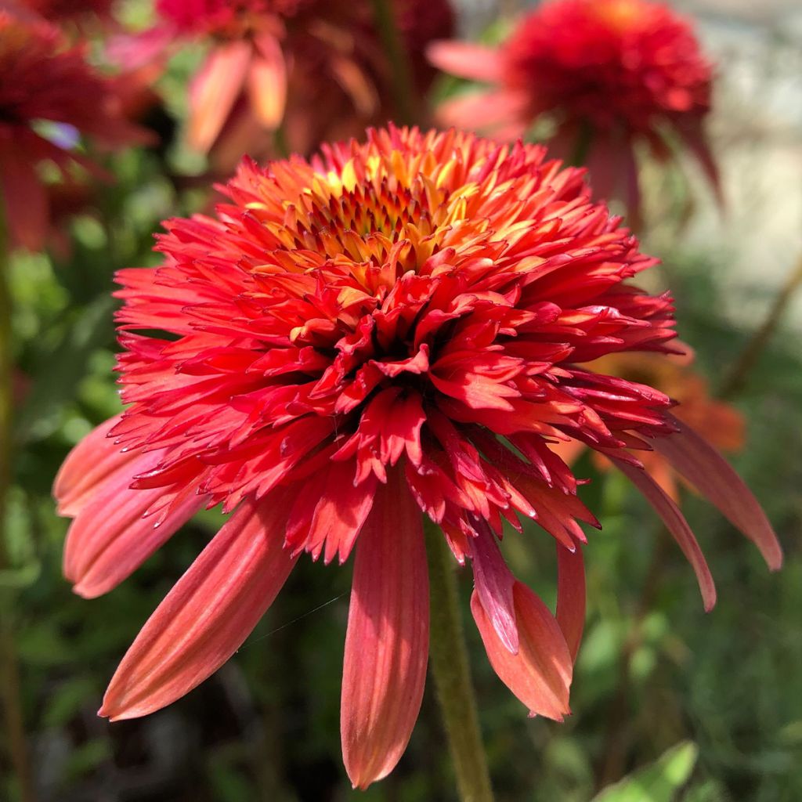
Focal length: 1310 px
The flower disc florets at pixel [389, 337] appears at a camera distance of 14.2 cm.
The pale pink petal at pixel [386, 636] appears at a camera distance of 13.3 cm.
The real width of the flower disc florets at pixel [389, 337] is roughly 5.9 cm.
